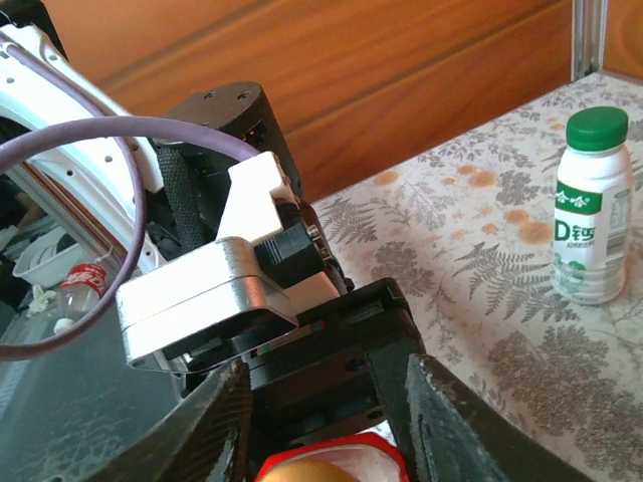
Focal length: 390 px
<question>Is the white bottle @ 595,186 still farther away than 490 millimeters along the line the tool tip is pointing?</question>
<answer>no</answer>
<question>Is the green cap still farther away than 370 millimeters along the line the tool tip is pointing?</question>
<answer>no</answer>
<question>In the gripper's own frame, what is the left/right and up/down move toward the green cap?</question>
<answer>right by 206 millimeters, then up by 17 millimeters</answer>
<question>Would a move to the left bring the gripper in line with the white bottle @ 595,186?</question>
<answer>no</answer>
